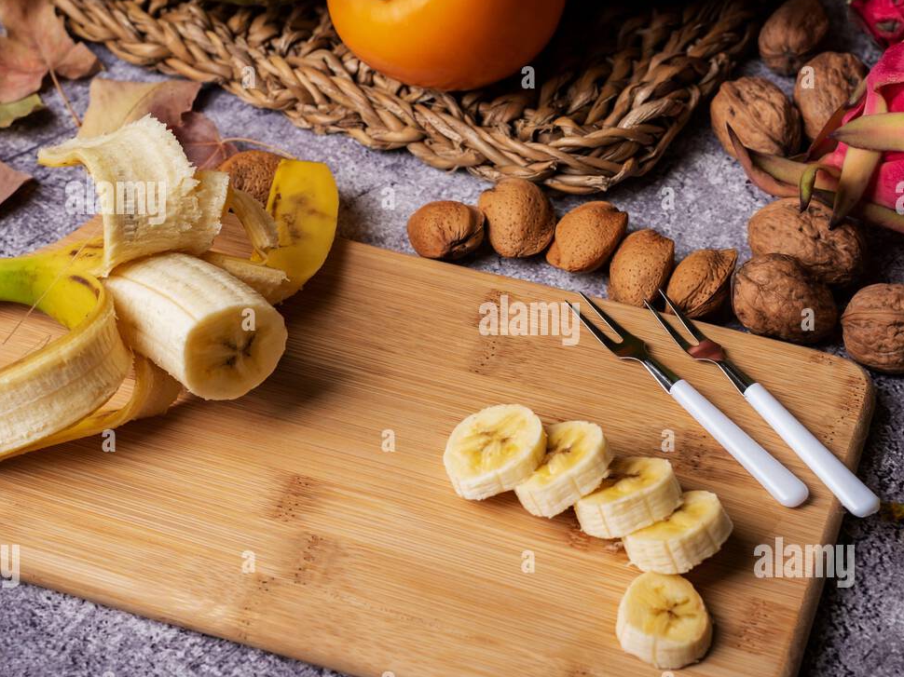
Depth reading at the almond @ [517, 217]?
Options: 2385 mm | 282 mm | 575 mm | 1171 mm
-> 575 mm
Is the distance from the camera to pixel [268, 570] greater than the distance to the dried brown leaf @ [21, 47]?
Options: Yes | No
-> No
The walnut shell @ [809, 240] closer than 230 mm to the lens?
Options: Yes | No
-> No
What distance is pixel [264, 426] from the camera at?
Options: 1074 mm | 531 mm
-> 531 mm
Please compute the straight-line distance between the almond @ [517, 217] and the dried brown leaf @ [21, 47].
Options: 111 mm | 219 mm
-> 219 mm
I need to know: is pixel [233, 534] over 1000 mm from the camera?
Options: Yes | No
-> No
Estimate how far from the lens pixel [532, 520] is.
Options: 182 mm | 109 mm | 304 mm | 508 mm
-> 508 mm
